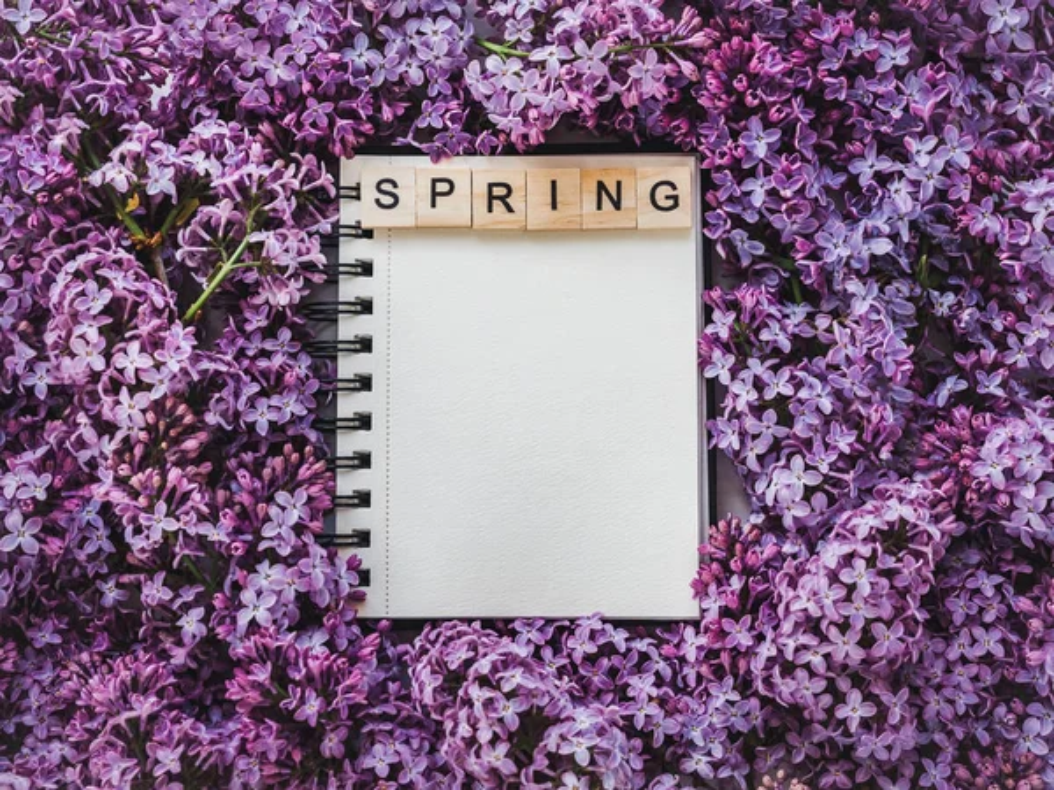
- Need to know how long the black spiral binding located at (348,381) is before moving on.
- 5.1 inches
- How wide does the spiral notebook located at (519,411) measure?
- 4.7 inches
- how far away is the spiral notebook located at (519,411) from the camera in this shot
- 17.9 inches
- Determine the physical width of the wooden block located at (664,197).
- 0.7 inches
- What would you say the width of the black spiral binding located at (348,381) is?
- 0.6 inches
